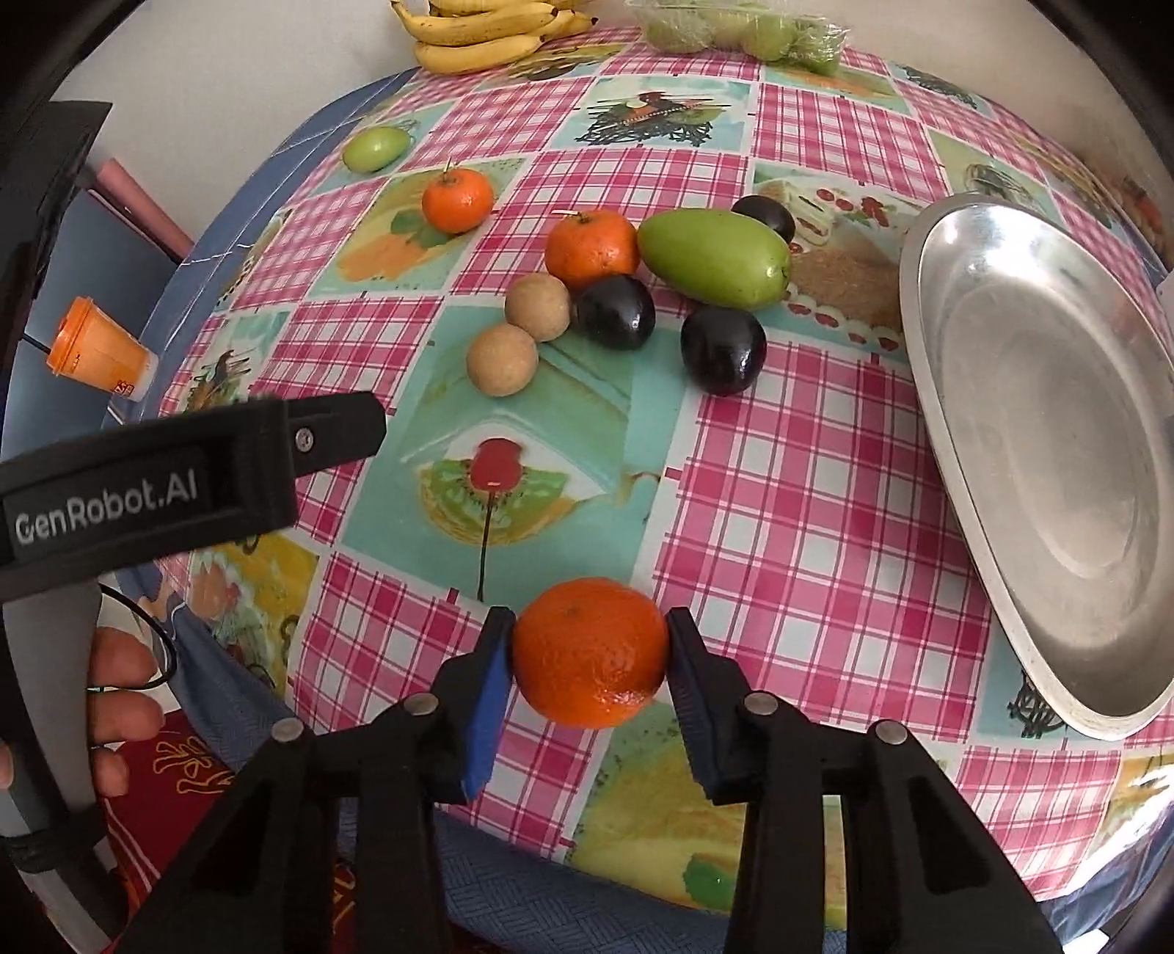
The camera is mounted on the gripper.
Question: If objects were handed over in order from the top of the image to the bottom, which of the orange near (591, 649) or the green mango would be handed over last?
Answer: the orange

Question: In pixel coordinates with the origin at the top-left and y increasing downward, which has the smaller y value: the green mango or the orange near (591, 649)?
Answer: the green mango

